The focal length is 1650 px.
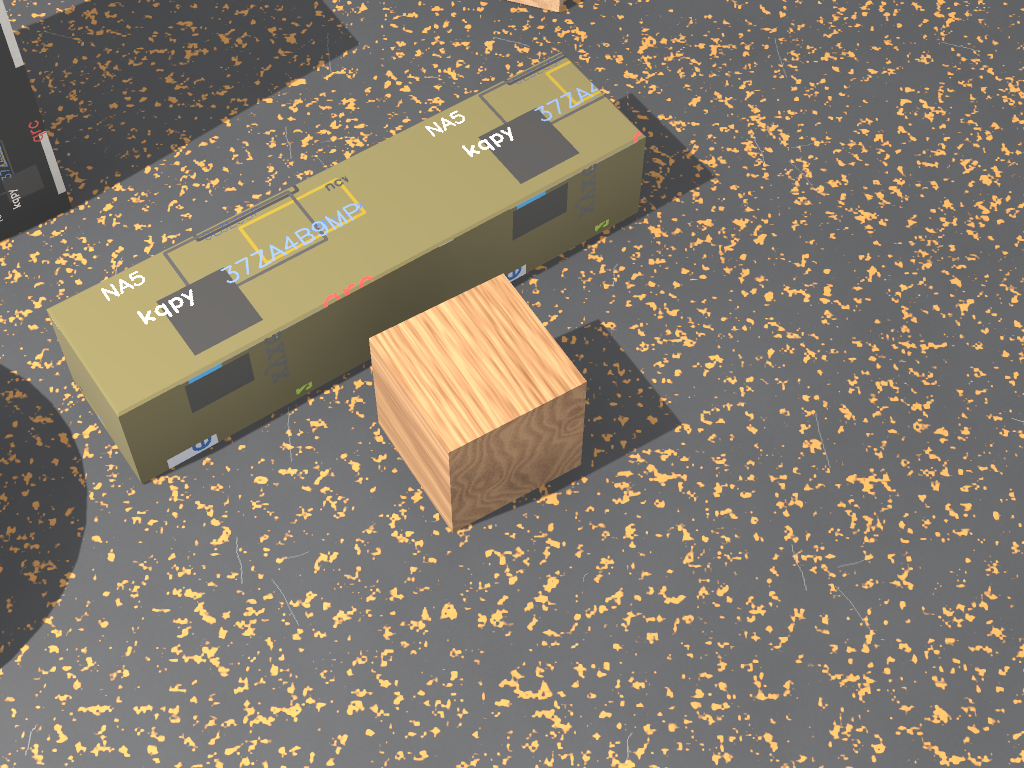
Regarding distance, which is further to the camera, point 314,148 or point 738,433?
point 314,148

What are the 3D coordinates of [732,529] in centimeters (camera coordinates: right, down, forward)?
(6.6, 4.3, 49.3)

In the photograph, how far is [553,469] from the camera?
49.7 cm

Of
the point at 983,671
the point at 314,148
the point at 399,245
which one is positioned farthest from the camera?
the point at 314,148

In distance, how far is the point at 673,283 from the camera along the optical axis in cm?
54.4

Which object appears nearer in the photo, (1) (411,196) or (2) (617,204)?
(1) (411,196)

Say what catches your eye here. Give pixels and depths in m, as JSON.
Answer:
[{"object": "box", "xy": [346, 262], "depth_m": 0.499}]

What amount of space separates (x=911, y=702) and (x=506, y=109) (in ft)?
0.732

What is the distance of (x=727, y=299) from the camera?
0.541 m

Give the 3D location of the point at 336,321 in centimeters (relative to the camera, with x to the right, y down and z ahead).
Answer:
(-5.3, -1.9, 50.0)

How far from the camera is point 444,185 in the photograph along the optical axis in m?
0.516

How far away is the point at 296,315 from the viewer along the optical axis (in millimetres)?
488

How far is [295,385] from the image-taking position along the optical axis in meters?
0.511

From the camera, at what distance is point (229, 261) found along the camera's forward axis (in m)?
0.499

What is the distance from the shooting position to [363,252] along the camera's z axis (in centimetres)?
50.1

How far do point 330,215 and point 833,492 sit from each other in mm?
175

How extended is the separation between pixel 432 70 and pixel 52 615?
0.241 metres
